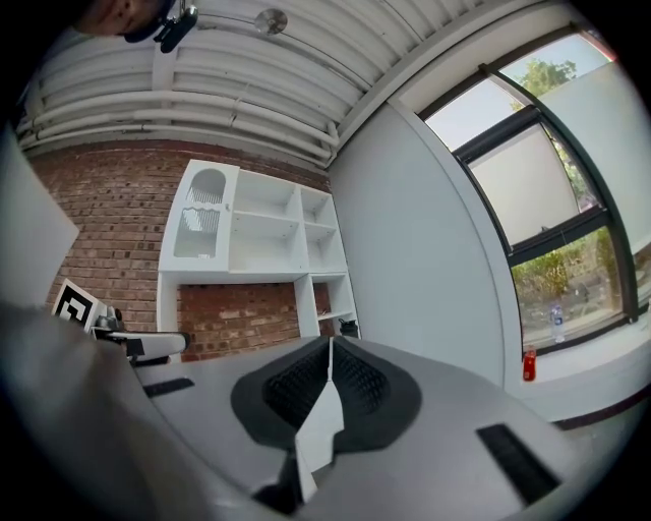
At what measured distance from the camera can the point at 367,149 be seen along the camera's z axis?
4.209 ft

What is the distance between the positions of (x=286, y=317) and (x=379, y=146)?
161.5 centimetres

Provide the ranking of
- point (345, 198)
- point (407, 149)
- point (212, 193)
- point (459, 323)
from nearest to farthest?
point (459, 323) < point (212, 193) < point (407, 149) < point (345, 198)

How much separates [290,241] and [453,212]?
1039 millimetres

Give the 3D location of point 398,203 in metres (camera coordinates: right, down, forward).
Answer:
(0.516, -0.422, 1.036)

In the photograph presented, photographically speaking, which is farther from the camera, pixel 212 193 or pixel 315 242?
pixel 315 242

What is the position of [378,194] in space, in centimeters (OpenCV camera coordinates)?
(42.1, -54.2, 118.2)

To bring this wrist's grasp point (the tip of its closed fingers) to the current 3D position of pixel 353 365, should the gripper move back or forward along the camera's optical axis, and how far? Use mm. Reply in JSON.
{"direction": "back", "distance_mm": 31}

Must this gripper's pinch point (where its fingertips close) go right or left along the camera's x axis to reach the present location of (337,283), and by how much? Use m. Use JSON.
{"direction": "right", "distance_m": 0.071}

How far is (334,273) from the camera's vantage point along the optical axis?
3.089 ft

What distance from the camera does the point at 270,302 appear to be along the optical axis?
0.950 meters

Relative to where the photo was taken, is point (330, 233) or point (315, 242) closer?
point (330, 233)

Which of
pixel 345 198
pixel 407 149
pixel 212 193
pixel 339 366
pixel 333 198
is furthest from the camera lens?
pixel 333 198

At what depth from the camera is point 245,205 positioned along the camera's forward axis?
3.248 ft

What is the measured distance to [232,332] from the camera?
2.502ft

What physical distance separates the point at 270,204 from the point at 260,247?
38.0cm

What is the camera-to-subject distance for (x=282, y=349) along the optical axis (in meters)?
0.081

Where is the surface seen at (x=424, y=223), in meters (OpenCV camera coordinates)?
(0.621, -0.238, 0.880)

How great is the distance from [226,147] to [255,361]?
178.5 centimetres

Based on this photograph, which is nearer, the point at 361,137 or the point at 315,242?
the point at 315,242

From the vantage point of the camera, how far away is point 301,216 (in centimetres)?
94.2

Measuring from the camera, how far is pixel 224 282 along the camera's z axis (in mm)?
737

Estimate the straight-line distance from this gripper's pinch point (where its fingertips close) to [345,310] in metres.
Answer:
0.897

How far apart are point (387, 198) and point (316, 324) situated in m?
1.029

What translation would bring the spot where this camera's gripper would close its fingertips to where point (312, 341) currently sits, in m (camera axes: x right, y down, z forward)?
(-0.003, 0.001, -0.011)

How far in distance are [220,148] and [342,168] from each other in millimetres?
1276

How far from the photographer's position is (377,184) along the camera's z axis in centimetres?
118.8
